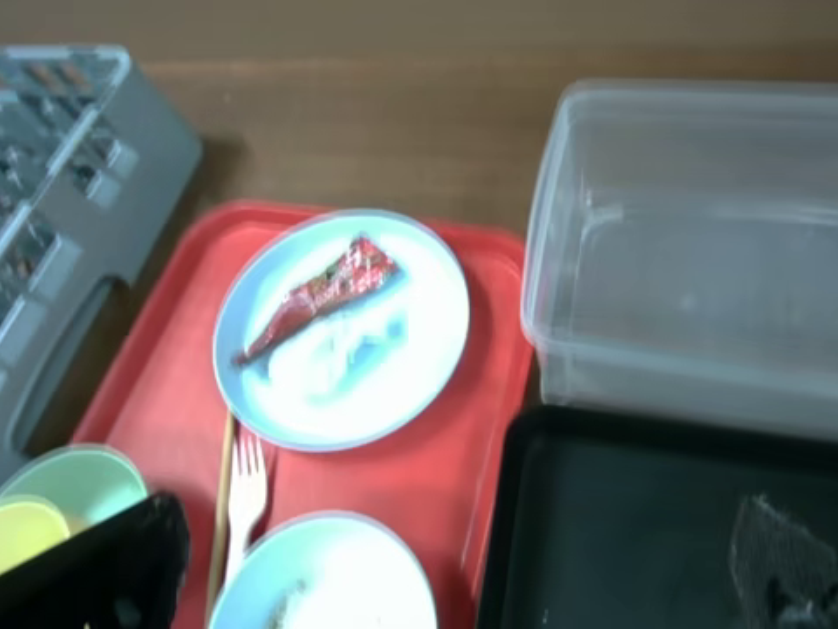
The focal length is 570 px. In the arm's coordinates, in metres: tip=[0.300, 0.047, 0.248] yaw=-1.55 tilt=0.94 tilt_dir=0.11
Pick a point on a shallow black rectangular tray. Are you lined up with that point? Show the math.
Shallow black rectangular tray: at (639, 523)
Spot straight below the gripper: (514, 595)
Offset right in the picture ≈ 0.074 m
Offset up in the picture ≈ 0.037 m
Picture right, in the arm's axes = (cos(yaw), sin(yaw)) = (cos(-1.55), sin(-1.55)) = (0.021, -1.000)
Picture up, in the arm's axes = (-sin(yaw), cos(yaw)) = (1.000, 0.021)
Move = offset right × picture right + offset up × picture up = 0.074 × (0.021, -1.000) + 0.037 × (1.000, 0.021) = (0.039, -0.073) m
Goal = tip + move = (0.300, 0.047) + (0.039, -0.073) = (0.339, -0.026) m
Length of the move = √(0.039² + (-0.073)²) = 0.083 m
Lined up (within 0.02 m)? 0.083 ≥ 0.02, so no
